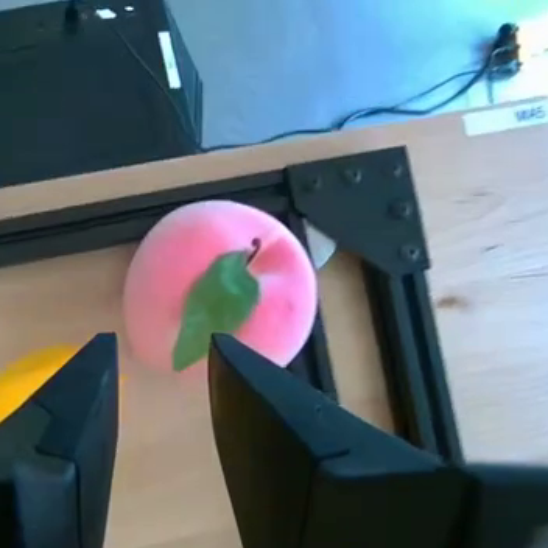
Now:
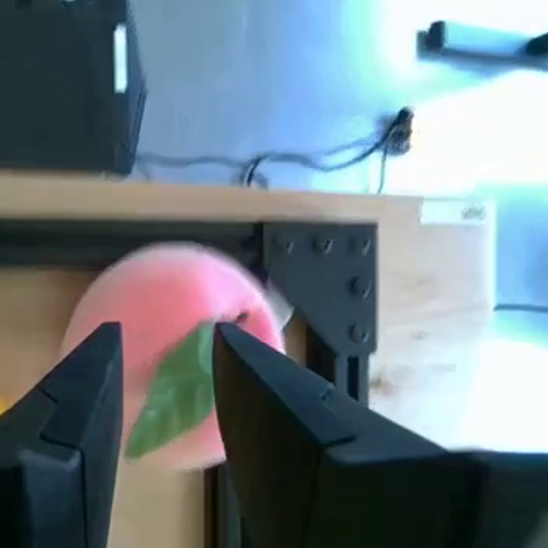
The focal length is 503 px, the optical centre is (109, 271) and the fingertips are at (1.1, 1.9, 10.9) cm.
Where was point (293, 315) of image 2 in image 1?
[336, 247]
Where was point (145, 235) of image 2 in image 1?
[182, 201]
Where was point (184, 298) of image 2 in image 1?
[205, 243]
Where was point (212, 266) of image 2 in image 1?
[231, 213]
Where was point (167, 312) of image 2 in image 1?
[191, 257]
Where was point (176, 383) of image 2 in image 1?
[205, 307]
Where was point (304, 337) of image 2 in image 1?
[357, 266]
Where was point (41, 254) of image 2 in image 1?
[101, 233]
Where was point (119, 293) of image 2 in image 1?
[152, 252]
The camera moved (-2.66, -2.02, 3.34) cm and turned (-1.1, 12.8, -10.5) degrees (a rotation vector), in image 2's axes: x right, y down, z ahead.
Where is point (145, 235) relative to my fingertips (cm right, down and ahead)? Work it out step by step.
In image 1: (182, 201)
Lens distortion: small
With the camera's turn undone = (182, 201) rotated by (1.1, -12.8, 10.5) degrees = (82, 196)
Shift in x = 82 − 145 = -63 px
Pixels from centre = 82 − 109 = -27 px
Depth = (focal length × move right − pixels from centre × move ahead) ÷ shift = (503 × (-2.66) − (-27) × 3.34) ÷ (-63) = (-1337.98 − (-90.18)) ÷ (-63) = -1247.8 ÷ (-63) = 19.8 cm
Right of the camera = (x − centre x) × depth ÷ focal length = (145 − 109) × 19.8 ÷ 503 = 1.4 cm
Down from the camera = (y − centre y) × depth ÷ focal length = (235 − 271) × 19.8 ÷ 503 = -1.4 cm
Offset = (right, down, depth) − fingertips = (1.4, -1.4, 19.8) − (1.1, 1.9, 10.9) = (0.3, -3.3, 8.9) cm
Would the fingertips close on that exact spot? no
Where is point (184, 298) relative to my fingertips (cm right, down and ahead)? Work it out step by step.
In image 1: (205, 243)
Lens distortion: small
With the camera's turn undone = (205, 243) rotated by (1.1, -12.8, 10.5) degrees = (96, 241)
Shift in x = 96 − 184 = -88 px
Pixels from centre = 96 − 109 = -13 px
Depth = (focal length × move right − pixels from centre × move ahead) ÷ shift = (503 × (-2.66) − (-13) × 3.34) ÷ (-88) = (-1337.98 − (-43.42)) ÷ (-88) = -1294.56 ÷ (-88) = 14.7 cm
Right of the camera = (x − centre x) × depth ÷ focal length = (184 − 109) × 14.7 ÷ 503 = 2.2 cm
Down from the camera = (y − centre y) × depth ÷ focal length = (298 − 271) × 14.7 ÷ 503 = 0.8 cm
Offset = (right, down, depth) − fingertips = (2.2, 0.8, 14.7) − (1.1, 1.9, 10.9) = (1.1, -1.1, 3.8) cm
Would the fingertips close on that exact spot? no
